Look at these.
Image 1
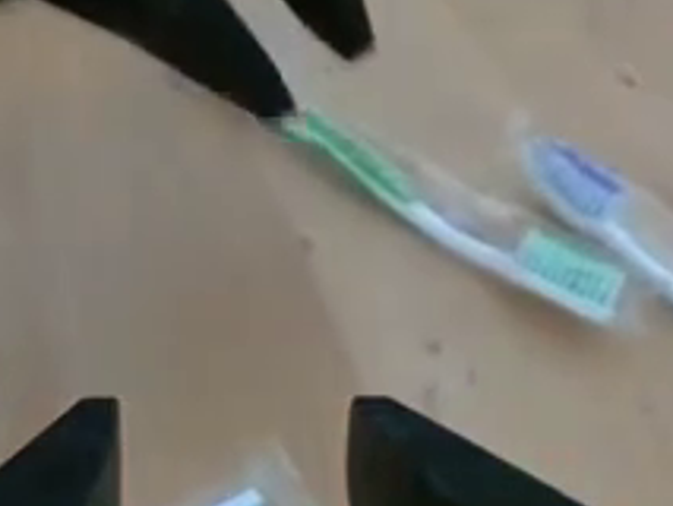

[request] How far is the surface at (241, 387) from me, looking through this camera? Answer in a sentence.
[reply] In this image, the depth of the surface at (241, 387) is roughly 27.3cm.
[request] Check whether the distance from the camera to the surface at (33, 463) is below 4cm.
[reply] no
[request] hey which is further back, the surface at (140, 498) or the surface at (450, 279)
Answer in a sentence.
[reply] Of the surface at (140, 498) and the surface at (450, 279), the camera is farther from the surface at (450, 279).
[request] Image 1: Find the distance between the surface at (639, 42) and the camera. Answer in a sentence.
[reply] As far as I can tell, the surface at (639, 42) is 39.1cm from the camera.
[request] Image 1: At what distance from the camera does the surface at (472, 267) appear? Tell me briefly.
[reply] The surface at (472, 267) appears at a camera distance of 31.0cm.
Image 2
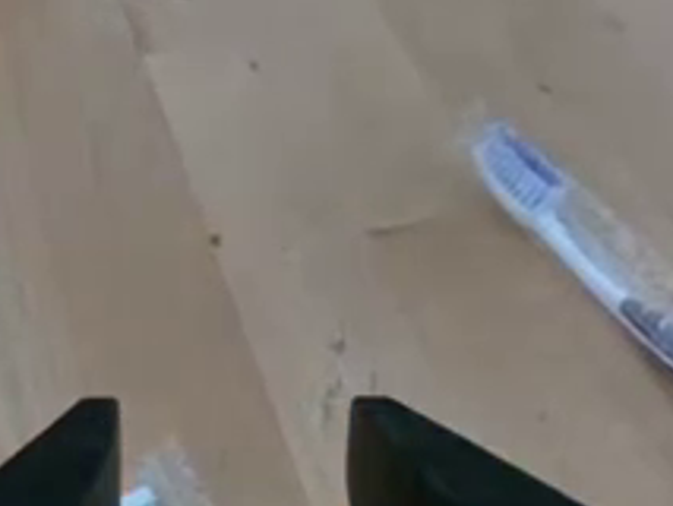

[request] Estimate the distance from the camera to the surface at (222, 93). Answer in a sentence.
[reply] Relative to the camera, the surface at (222, 93) sits at a depth of 34.9cm.
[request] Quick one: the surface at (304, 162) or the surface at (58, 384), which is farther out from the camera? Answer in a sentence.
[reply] Checking the surface at (58, 384) against the surface at (304, 162), the farther from the camera turns out to be the surface at (304, 162).
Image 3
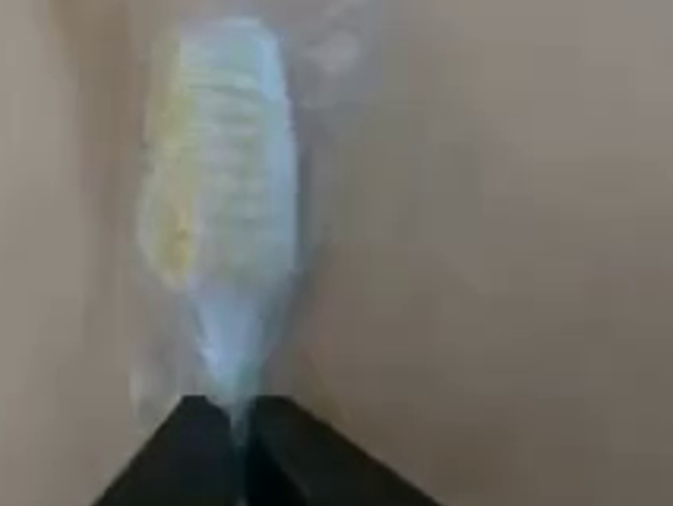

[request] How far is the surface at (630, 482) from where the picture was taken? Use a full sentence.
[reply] The distance between the camera and the surface at (630, 482) comes out to 10.3cm.
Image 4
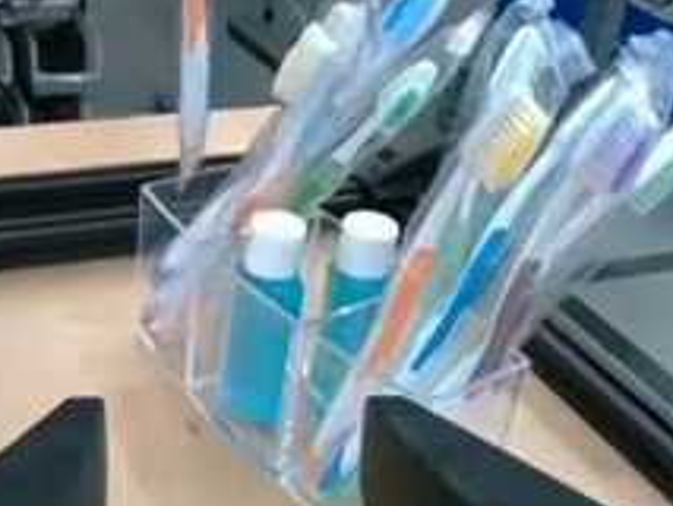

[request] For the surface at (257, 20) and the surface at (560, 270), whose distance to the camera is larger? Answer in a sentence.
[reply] Of the pair the surface at (257, 20) and the surface at (560, 270), the one farther out is the surface at (257, 20).
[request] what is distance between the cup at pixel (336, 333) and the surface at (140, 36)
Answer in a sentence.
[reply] The vector from the cup at pixel (336, 333) to the surface at (140, 36) has a length of 298.9cm.
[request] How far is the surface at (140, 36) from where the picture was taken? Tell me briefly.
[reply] The camera is separated from the surface at (140, 36) by 322.9cm.
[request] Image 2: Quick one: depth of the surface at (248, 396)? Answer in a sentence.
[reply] The image puts the surface at (248, 396) at a depth of 26.8cm.
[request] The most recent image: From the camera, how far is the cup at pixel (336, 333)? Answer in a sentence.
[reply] The z-distance from the camera to the cup at pixel (336, 333) is 39.9cm.
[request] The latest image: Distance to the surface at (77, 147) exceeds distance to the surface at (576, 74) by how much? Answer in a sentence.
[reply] Measured from the camera, the surface at (77, 147) sits behind the surface at (576, 74) by 27.1cm.
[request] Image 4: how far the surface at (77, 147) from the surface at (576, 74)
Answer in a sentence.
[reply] Taking depth into account, the surface at (77, 147) and the surface at (576, 74) are 36.9cm apart.
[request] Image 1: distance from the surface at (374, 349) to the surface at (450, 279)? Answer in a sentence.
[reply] The distance of the surface at (374, 349) from the surface at (450, 279) is about 3.5cm.
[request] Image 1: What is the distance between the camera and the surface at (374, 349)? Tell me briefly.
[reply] The surface at (374, 349) is at a depth of 28.6cm.
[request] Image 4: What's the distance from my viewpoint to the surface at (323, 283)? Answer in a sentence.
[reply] Along the camera's viewing axis, the surface at (323, 283) is 42.3cm out.
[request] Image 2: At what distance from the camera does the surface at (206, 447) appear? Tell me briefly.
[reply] The depth of the surface at (206, 447) is 25.6cm.
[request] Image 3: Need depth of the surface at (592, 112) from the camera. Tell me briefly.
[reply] From the lens, the surface at (592, 112) is about 10.6cm away.
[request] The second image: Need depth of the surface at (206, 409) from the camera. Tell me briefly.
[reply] The surface at (206, 409) sits 26.3cm from the camera.
